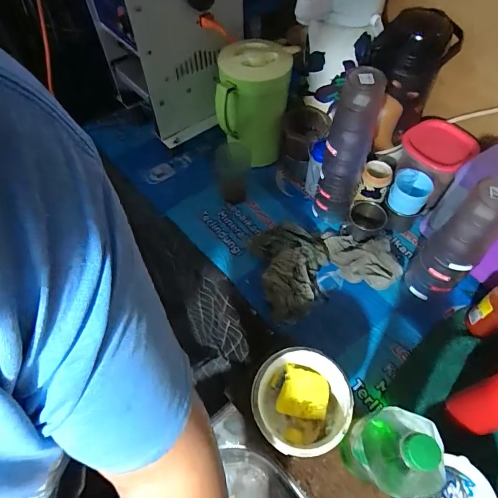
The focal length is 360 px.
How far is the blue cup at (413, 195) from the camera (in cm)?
75.3
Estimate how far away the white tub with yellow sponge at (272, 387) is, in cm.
54.1
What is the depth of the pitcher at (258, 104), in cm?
84.0
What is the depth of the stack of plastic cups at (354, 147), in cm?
68.8
